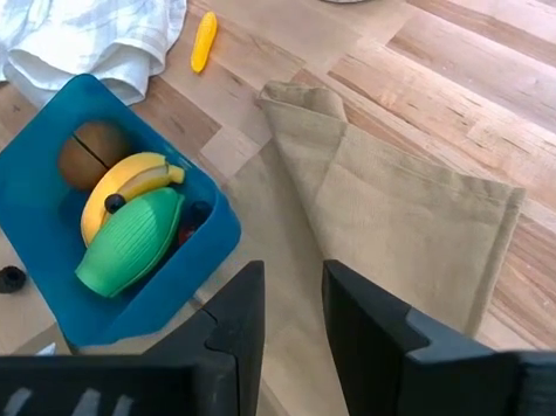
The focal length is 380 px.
### If only the right half of the picture were blacked out, would the yellow banana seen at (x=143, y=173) be mostly blacked out too?
no

### To get the yellow banana farther from the gripper, should someone slide it right or left in the camera image?
left

